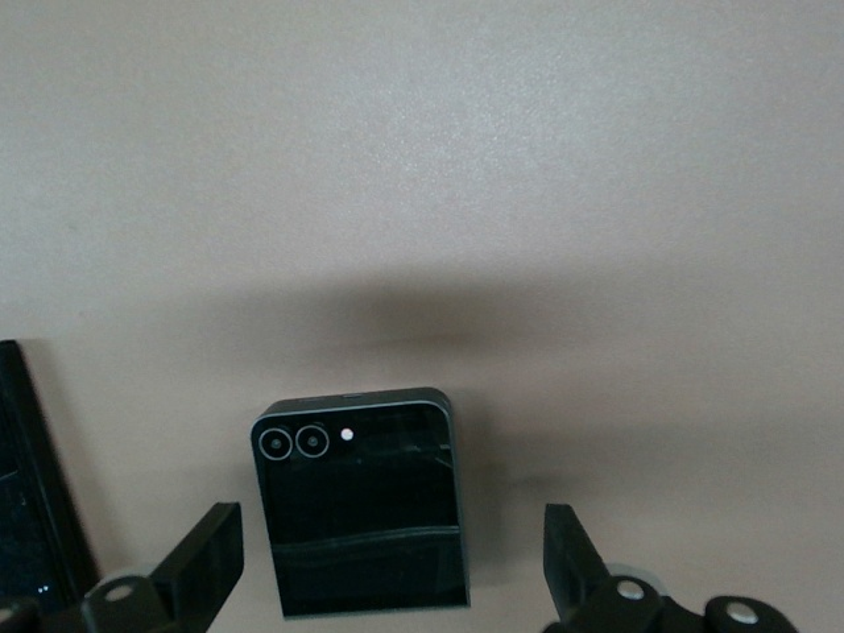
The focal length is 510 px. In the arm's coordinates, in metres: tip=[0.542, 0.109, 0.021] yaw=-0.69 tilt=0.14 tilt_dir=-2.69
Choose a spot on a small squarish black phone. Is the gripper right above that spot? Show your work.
Small squarish black phone: pixel (360, 508)
Going straight down, the gripper lands at: (400, 486)
Gap right in the picture ≈ -0.014 m
Gap up in the picture ≈ -0.009 m
Picture right, in the arm's axes = (cos(yaw), sin(yaw)) = (cos(-0.69), sin(-0.69)) = (0.771, -0.637)
Picture up, in the arm's axes = (-sin(yaw), cos(yaw)) = (0.637, 0.771)
Move = gap right * picture right + gap up * picture up = -0.014 * (0.771, -0.637) + (-0.009) * (0.637, 0.771) = (-0.017, 0.002) m
Goal = tip + move = (0.542, 0.109) + (-0.017, 0.002) = (0.525, 0.111) m
Length of the move = sqrt((-0.017)^2 + 0.002^2) = 0.017 m
Lined up (within 0.02 m)? 0.017 < 0.02, so yes
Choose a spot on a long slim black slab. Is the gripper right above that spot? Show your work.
Long slim black slab: pixel (25, 488)
Going straight down, the gripper lands at: (400, 486)
Gap right in the picture ≈ -0.143 m
Gap up in the picture ≈ -0.004 m
Picture right, in the arm's axes = (cos(yaw), sin(yaw)) = (cos(-0.69), sin(-0.69)) = (0.771, -0.637)
Picture up, in the arm's axes = (-sin(yaw), cos(yaw)) = (0.637, 0.771)
Move = gap right * picture right + gap up * picture up = -0.143 * (0.771, -0.637) + (-0.004) * (0.637, 0.771) = (-0.113, 0.088) m
Goal = tip + move = (0.542, 0.109) + (-0.113, 0.088) = (0.429, 0.197) m
Length of the move = sqrt((-0.113)^2 + 0.088^2) = 0.143 m
Lined up (within 0.02 m)? 0.143 >= 0.02, so no
